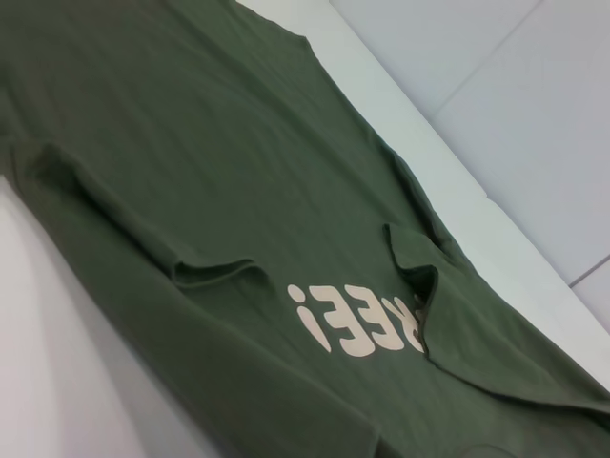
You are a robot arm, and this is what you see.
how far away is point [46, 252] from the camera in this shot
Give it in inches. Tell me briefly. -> The depth is 10.1 inches.
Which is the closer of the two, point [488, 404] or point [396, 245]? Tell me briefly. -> Point [488, 404], it seems.
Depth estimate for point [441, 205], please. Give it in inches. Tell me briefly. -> About 28.6 inches.
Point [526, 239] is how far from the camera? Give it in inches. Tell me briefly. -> It's roughly 35.9 inches from the lens.
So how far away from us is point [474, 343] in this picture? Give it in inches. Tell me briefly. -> 18.2 inches from the camera.
